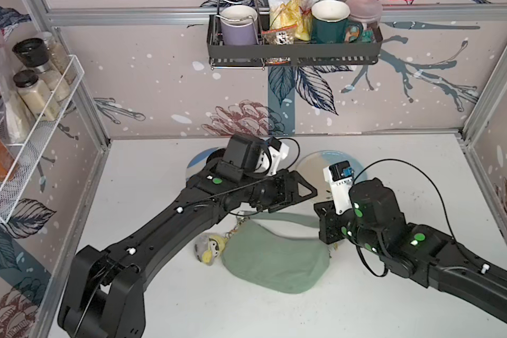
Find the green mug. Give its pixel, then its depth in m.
(331, 20), 0.812 m
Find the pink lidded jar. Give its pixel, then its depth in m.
(366, 11), 0.860 m
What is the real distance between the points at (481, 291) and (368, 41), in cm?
61.3
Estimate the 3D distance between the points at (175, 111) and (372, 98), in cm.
62.5
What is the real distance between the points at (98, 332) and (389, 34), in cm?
96.6
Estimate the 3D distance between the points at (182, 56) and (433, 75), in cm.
73.9
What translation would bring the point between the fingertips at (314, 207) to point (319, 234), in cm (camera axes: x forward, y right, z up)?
-7.9, -0.1, -4.2
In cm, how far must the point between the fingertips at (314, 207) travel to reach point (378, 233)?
22.2
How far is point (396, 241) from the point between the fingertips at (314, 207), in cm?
22.4
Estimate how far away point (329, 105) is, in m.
1.227
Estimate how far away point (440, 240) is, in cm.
56.9
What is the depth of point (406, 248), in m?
0.571
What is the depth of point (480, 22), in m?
1.008
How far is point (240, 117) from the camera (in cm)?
123.9
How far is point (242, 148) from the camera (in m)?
0.659
